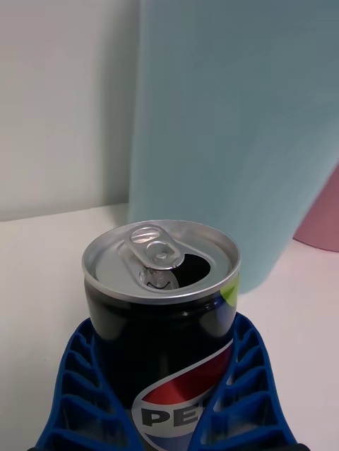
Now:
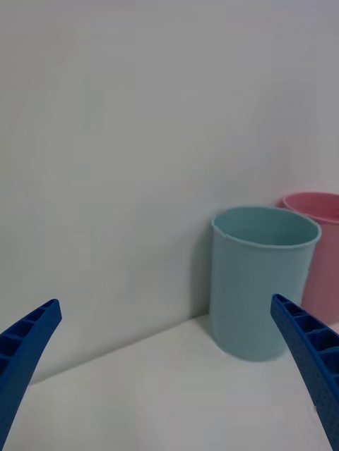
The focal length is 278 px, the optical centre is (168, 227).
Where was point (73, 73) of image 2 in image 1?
out of view
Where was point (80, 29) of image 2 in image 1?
out of view
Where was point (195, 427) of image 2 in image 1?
out of view
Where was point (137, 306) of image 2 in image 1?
out of view
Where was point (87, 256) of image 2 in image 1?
out of view
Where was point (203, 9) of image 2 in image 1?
out of view
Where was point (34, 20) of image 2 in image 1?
out of view
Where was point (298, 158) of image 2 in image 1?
out of view
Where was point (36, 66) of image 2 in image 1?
out of view
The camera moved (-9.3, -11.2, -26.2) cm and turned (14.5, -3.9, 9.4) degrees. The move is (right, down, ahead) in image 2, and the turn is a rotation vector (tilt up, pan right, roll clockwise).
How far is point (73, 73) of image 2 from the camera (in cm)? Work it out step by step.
Same point in image 1: out of view, so can't triangulate
Estimated depth ≈ 32.5 cm
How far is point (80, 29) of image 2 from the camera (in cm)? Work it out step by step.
Same point in image 1: out of view, so can't triangulate
Estimated depth ≈ 31.4 cm
